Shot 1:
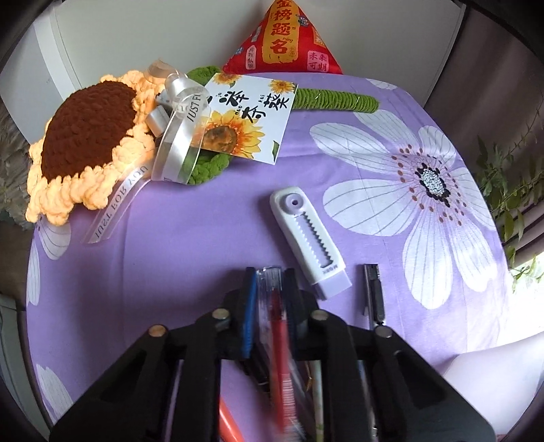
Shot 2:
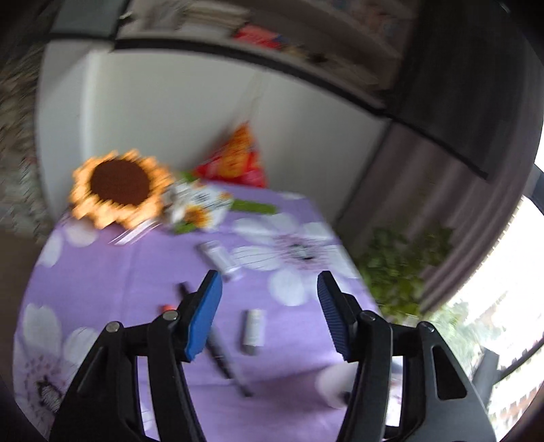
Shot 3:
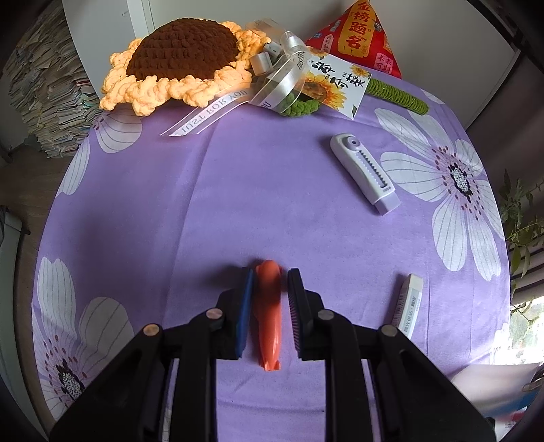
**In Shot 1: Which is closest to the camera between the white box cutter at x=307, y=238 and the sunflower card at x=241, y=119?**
white box cutter

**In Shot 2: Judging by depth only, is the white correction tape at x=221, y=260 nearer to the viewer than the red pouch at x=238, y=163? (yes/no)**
yes

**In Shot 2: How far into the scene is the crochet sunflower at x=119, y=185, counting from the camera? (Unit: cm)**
27

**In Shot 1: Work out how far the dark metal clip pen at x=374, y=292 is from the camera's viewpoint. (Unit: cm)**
11

